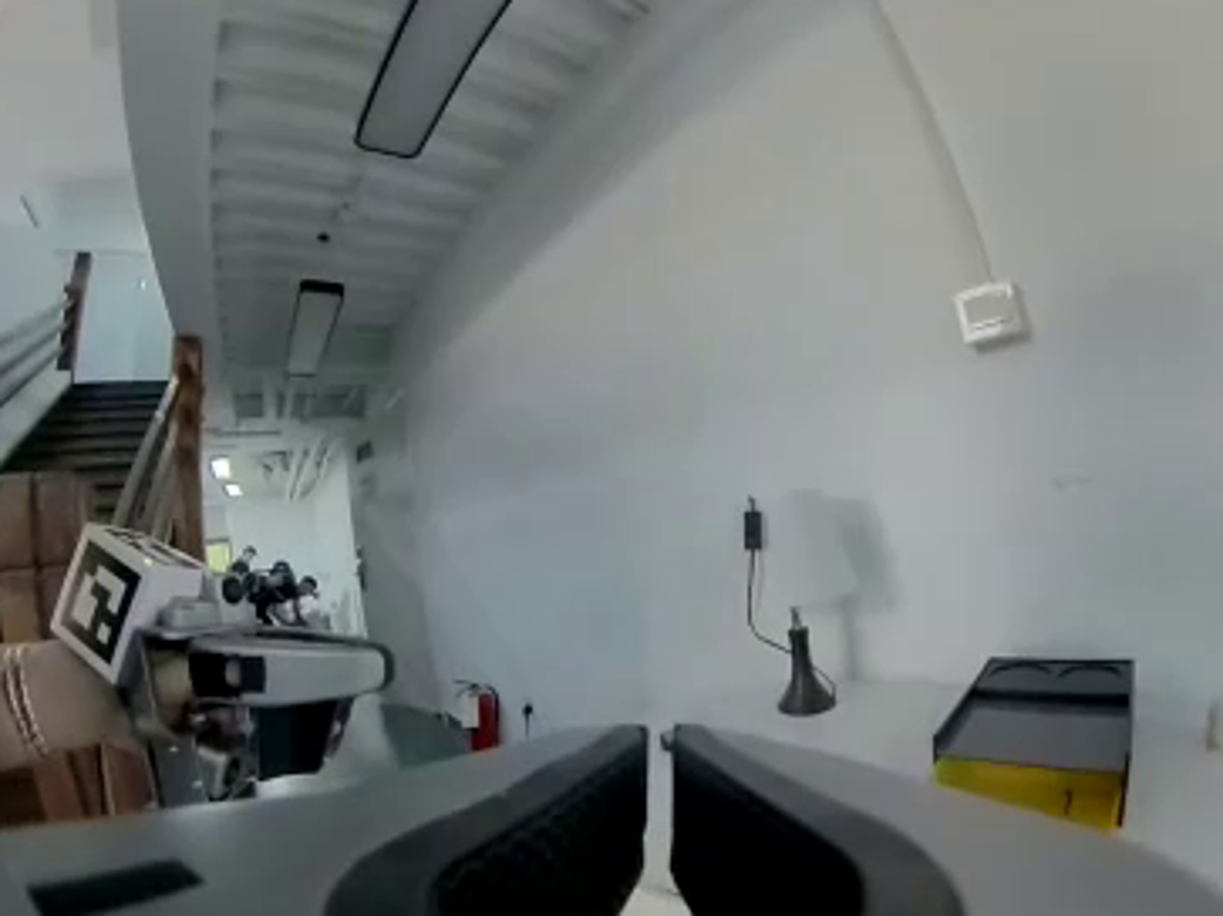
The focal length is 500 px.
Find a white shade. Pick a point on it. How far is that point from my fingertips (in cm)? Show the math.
Where the fingertips would meet: at (629, 714), depth ≈ 10.7 cm
White shade: at (806, 553), depth ≈ 74.5 cm
Ahead = object depth − fingertip depth = 74.5 − 10.7 = 63.8 cm
Right of the fingertips ≈ 22.8 cm
Down from the fingertips ≈ 6.5 cm
Distance = √(ahead² + right² + down²) = √(63.8² + 22.8² + 6.5²) = 68.1 cm
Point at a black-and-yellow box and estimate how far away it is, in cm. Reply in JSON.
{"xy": [1039, 735], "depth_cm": 44.2}
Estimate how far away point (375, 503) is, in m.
3.114
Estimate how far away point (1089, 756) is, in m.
0.376
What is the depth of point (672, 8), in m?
1.142
